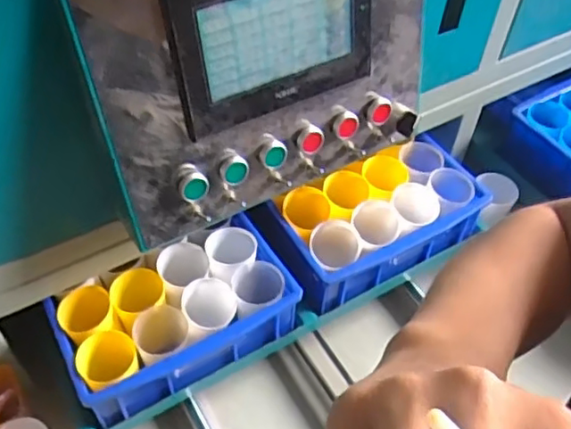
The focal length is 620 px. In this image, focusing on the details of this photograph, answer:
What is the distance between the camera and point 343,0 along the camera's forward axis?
581mm

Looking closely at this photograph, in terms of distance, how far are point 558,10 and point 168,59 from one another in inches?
25.50

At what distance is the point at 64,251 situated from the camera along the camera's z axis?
25.90 inches

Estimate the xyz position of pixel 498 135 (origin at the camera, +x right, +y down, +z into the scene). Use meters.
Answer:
(0.351, -0.131, 1.032)

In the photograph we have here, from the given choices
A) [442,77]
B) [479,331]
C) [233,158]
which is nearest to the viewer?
[479,331]

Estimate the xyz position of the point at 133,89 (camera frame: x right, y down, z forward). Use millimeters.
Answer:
(-128, -105, 520)

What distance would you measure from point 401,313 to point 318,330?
13.3cm

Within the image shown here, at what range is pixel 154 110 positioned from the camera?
54.0 centimetres

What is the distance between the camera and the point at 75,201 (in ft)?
2.04

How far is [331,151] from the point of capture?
676mm

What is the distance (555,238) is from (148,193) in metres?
0.36

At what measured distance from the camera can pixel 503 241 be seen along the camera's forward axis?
0.36m

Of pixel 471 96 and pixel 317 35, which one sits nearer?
pixel 317 35

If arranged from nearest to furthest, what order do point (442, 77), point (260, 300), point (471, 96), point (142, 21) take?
1. point (142, 21)
2. point (260, 300)
3. point (442, 77)
4. point (471, 96)

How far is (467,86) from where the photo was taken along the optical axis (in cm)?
88.3

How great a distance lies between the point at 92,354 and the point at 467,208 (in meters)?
0.51

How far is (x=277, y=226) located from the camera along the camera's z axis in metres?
0.79

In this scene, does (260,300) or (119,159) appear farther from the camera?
(260,300)

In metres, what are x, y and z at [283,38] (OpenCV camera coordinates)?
(-0.002, -0.161, 0.568)

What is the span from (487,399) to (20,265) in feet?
1.85

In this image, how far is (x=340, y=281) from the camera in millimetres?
759

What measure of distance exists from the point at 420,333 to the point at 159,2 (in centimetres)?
35.9

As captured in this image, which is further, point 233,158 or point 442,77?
point 442,77
